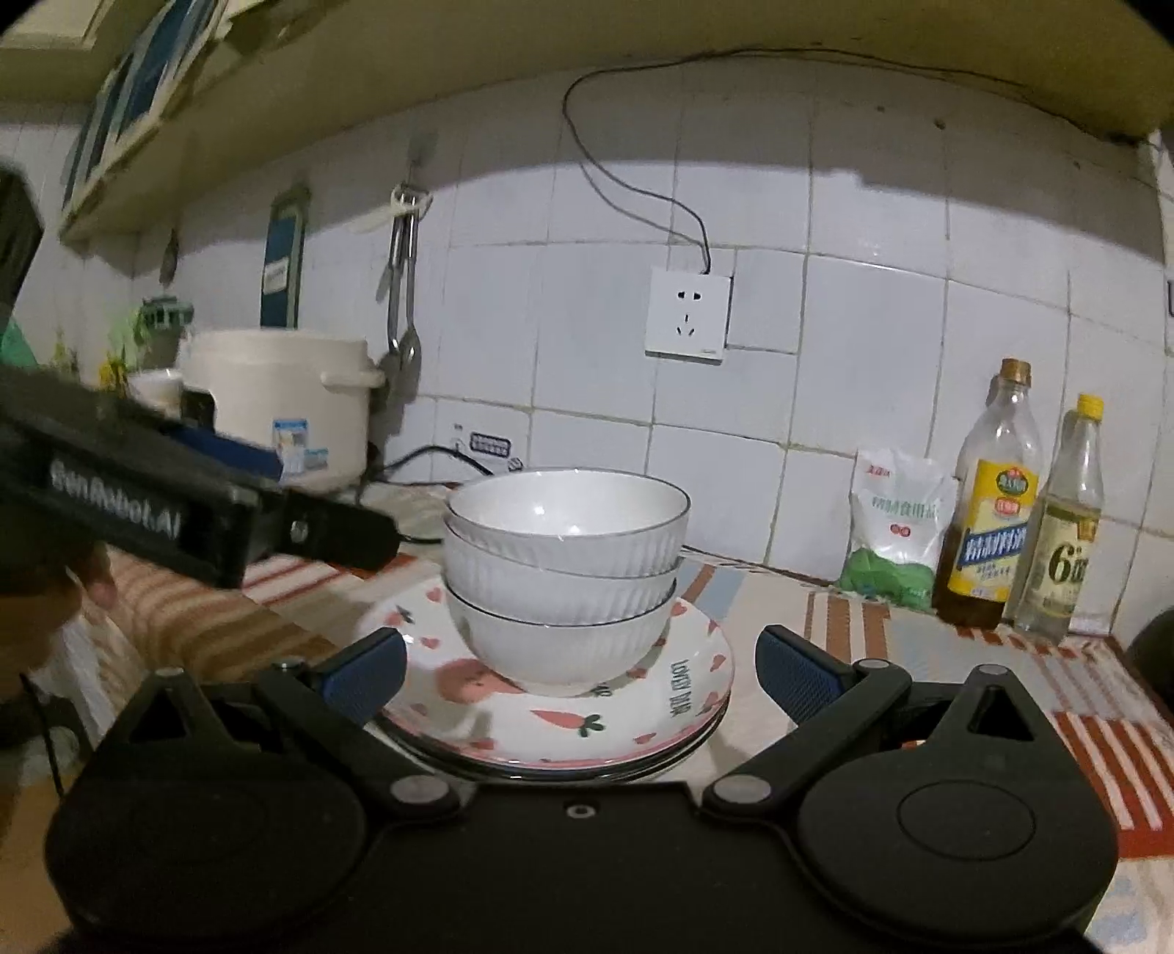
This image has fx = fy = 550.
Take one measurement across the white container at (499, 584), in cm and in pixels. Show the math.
True size ~ 10.3 cm
Edges: (444, 565), (662, 600)
Size in pixels = sqrt((662 - 444)**2 + (600 - 565)**2) = 221 px
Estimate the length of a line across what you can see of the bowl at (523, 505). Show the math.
True size ~ 11.5 cm
Edges: (448, 510), (685, 530)
Size in pixels = sqrt((685 - 448)**2 + (530 - 510)**2) = 238 px
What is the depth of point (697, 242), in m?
0.53
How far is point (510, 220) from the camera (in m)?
0.62
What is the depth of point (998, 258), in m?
0.39
